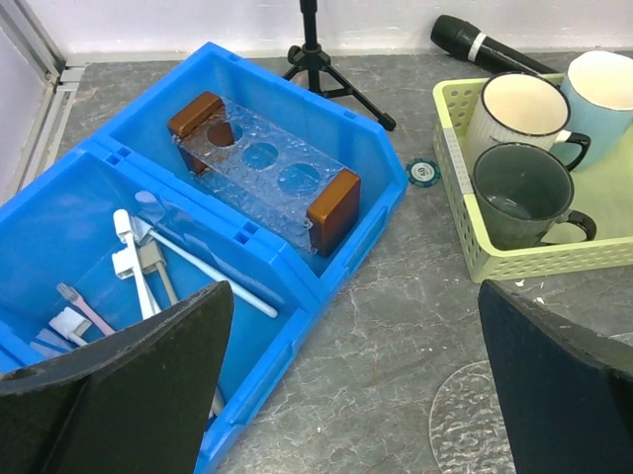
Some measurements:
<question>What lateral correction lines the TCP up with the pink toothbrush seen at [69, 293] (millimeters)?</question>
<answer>left 265</answer>
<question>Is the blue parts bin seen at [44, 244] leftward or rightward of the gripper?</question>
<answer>left</answer>
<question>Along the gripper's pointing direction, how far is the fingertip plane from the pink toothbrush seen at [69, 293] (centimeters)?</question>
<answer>13</answer>
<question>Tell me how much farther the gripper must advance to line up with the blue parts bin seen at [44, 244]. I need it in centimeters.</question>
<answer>15</answer>
